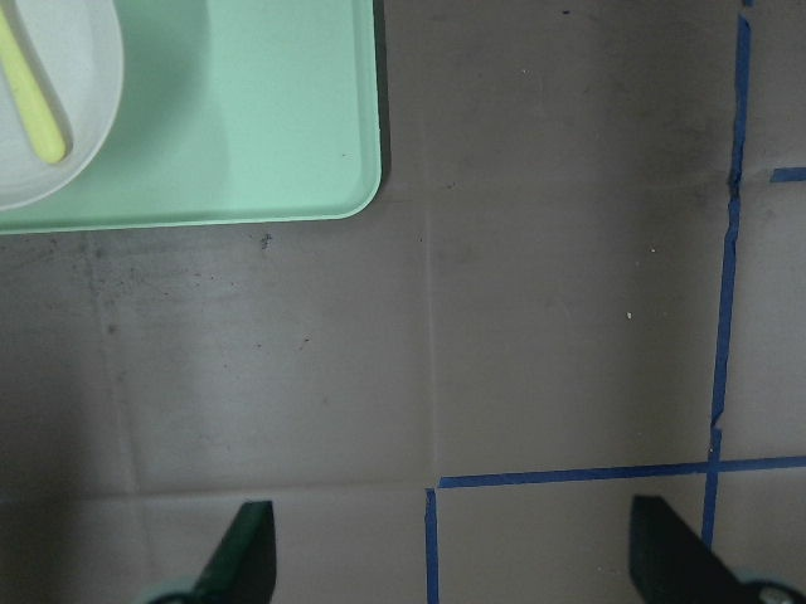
### Suppose the photo fades out column by column, beginning on the left. Is the spoon located at x=45, y=137 gone before the middle of the picture?
A. yes
B. no
A

### If this photo were printed on thin paper, held up to a light and viewed from the back, on which side would the plate located at x=73, y=34 be: left or right?
A. right
B. left
A

### With a left-right mirroring error, which side of the gripper would the spoon located at x=45, y=137 show up on in the camera image, right or left?
A. right
B. left
A

